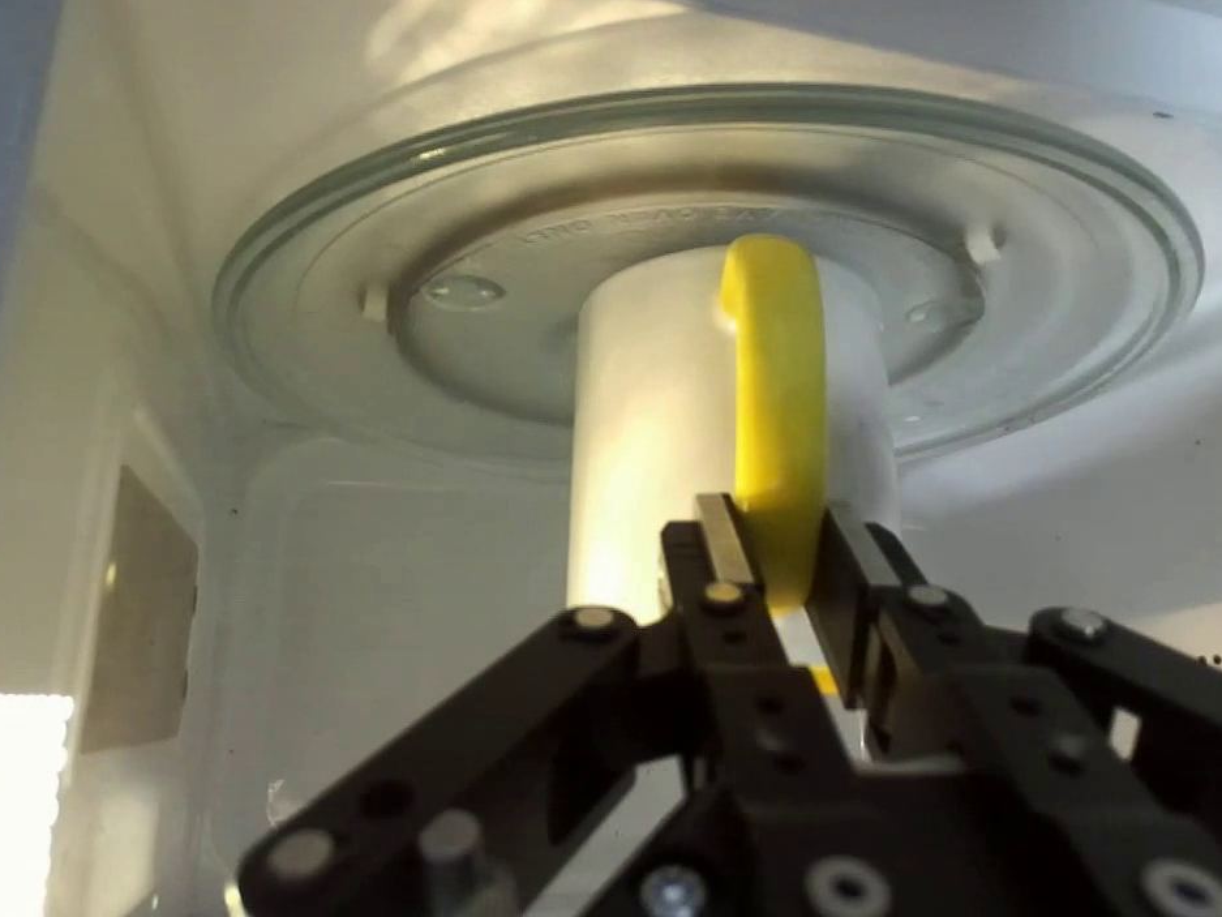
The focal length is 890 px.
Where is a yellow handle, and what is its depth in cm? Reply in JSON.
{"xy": [776, 394], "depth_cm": 16.0}
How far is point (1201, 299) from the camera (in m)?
0.25
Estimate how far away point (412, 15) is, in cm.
15.2
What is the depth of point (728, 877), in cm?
7.8
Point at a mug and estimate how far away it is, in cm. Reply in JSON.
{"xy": [650, 436], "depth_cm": 18.9}
